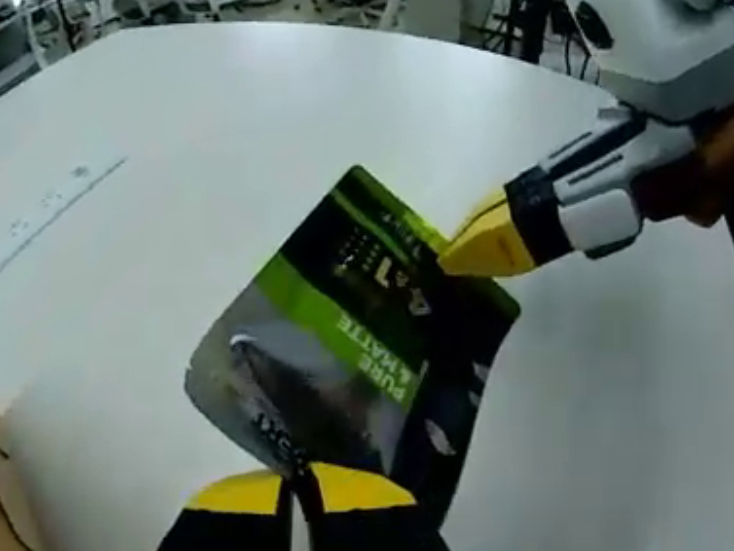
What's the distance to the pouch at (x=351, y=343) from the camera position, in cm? 15.2 cm
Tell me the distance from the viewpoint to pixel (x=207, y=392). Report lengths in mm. 107 mm
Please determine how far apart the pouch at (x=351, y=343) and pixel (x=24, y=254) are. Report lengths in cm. 27.6 cm
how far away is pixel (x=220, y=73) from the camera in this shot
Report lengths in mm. 448 mm
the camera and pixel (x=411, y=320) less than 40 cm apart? yes
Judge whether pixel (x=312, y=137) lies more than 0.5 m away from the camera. no
